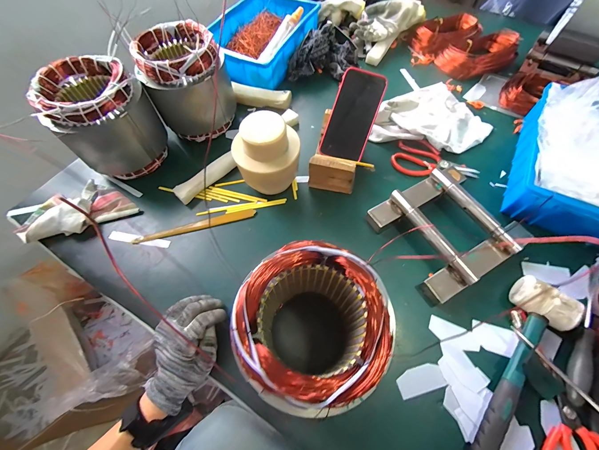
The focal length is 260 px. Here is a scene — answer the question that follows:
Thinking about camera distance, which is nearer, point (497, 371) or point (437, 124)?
point (497, 371)

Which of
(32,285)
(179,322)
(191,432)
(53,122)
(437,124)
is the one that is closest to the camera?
(179,322)

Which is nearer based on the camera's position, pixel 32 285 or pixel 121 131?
pixel 121 131

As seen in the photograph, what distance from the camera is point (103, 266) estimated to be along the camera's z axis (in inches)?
16.50

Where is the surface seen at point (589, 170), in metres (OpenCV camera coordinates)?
(0.422, -0.079, 0.386)

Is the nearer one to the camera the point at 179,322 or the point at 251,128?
the point at 179,322

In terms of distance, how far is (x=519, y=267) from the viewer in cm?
41.8

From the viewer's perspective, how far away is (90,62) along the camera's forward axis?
0.426 m

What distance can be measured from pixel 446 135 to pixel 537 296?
1.106 ft

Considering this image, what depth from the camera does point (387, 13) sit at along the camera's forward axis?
68.5cm

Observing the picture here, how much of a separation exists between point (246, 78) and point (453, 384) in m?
0.679

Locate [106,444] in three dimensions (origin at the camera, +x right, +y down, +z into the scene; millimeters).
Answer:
(-229, 261, 314)

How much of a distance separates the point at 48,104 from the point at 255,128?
0.284 metres

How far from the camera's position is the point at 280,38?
0.611 m

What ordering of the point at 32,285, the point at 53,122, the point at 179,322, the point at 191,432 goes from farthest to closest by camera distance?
the point at 32,285 > the point at 191,432 > the point at 53,122 > the point at 179,322

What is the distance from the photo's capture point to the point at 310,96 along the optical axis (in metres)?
0.624

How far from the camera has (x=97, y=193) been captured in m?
0.467

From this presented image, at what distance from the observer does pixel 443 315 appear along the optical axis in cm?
39.3

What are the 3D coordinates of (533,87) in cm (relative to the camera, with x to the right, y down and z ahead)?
(51.2, -29.9, 57.8)

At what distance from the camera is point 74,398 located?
58.6 centimetres

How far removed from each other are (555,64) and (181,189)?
2.767ft

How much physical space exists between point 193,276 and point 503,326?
475mm

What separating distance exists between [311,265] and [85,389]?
2.207 ft
